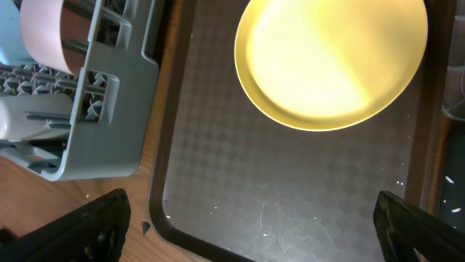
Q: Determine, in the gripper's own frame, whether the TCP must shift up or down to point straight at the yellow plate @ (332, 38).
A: Up.
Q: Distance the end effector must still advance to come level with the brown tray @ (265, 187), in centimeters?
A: 15.5 cm.
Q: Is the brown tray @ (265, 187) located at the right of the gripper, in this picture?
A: Yep.
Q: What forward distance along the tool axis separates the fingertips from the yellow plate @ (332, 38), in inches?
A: 8.2 in.
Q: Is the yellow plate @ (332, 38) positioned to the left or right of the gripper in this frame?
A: Right.
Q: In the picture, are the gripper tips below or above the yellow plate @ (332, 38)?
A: Below.
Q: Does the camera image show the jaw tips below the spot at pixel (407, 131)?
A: Yep.
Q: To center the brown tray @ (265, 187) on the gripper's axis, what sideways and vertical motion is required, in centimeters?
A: Right 1.8 cm and down 11.6 cm.
